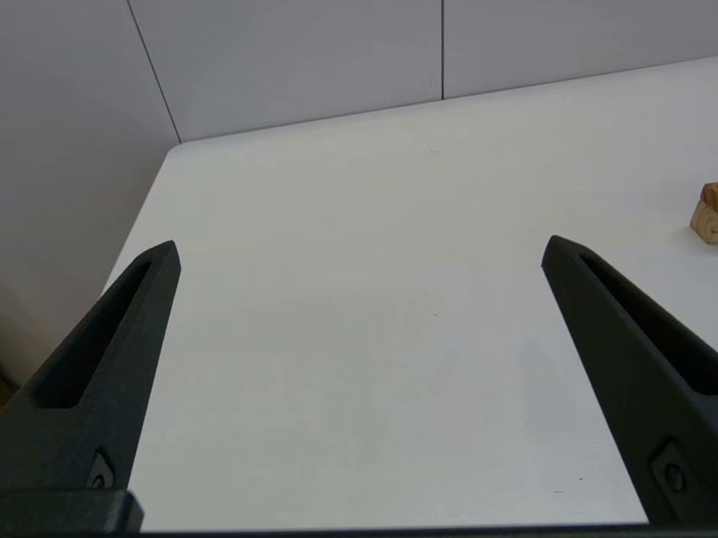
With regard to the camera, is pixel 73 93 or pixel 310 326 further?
pixel 73 93

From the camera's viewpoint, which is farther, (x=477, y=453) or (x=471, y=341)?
(x=471, y=341)

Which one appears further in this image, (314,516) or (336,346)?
(336,346)

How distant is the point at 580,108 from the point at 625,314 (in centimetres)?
63.6

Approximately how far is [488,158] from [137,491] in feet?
1.594

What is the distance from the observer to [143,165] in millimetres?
734

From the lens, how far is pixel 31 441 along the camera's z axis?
65mm

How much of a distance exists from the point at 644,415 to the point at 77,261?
941mm

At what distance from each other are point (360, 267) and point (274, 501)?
221mm

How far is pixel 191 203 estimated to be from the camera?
1.884 ft

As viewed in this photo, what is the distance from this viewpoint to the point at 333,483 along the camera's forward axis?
297mm

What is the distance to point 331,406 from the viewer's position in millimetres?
340

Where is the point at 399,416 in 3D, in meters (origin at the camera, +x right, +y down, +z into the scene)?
(0.027, 0.101, 0.329)

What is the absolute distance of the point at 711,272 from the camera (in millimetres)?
400

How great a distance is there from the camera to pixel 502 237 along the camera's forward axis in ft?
1.518

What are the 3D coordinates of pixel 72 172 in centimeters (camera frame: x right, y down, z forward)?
(-45.0, -15.2, 73.0)

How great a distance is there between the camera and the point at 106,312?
9.3 cm

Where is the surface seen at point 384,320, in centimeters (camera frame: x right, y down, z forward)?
(2.0, 4.2, 39.7)

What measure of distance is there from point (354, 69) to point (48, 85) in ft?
1.396

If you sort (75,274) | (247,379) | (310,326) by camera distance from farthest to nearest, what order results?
(75,274) > (310,326) > (247,379)

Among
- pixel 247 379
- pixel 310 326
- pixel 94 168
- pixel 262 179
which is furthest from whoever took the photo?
pixel 94 168

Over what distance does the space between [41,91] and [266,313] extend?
515 mm

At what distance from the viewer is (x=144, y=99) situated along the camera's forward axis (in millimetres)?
669
